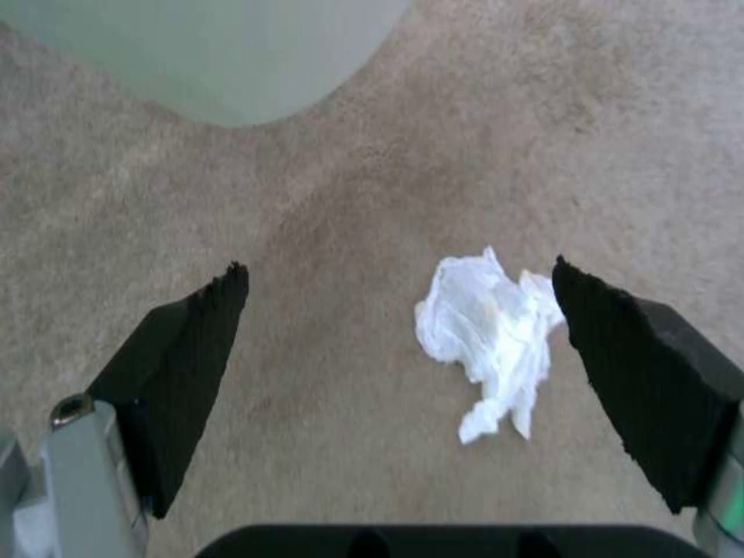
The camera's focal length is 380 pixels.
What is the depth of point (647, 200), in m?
0.30
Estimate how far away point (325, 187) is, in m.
0.32
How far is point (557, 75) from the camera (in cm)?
33.5
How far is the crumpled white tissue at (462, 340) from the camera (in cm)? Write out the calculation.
Actual span ≈ 9.5 cm
Edge pixels: (414, 326), (549, 367)
Span in pixels = sqrt((549 - 414)^2 + (367 - 326)^2) = 141 px
Depth = focal length * actual span / span in pixels = 380 * 9.5 / 141 = 25.6 cm
